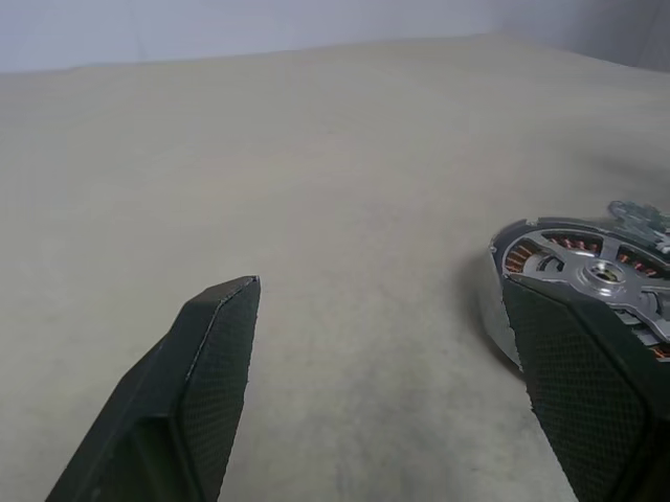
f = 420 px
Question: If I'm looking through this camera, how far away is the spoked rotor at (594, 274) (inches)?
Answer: 6.9

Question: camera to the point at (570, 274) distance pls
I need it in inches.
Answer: 6.9

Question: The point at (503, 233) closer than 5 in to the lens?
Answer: Nope

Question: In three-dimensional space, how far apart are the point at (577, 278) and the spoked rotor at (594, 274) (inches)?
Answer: 0.3

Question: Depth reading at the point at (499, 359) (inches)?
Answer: 6.8

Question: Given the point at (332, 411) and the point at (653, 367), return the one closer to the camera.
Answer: point at (653, 367)

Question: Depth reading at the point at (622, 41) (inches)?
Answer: 35.7

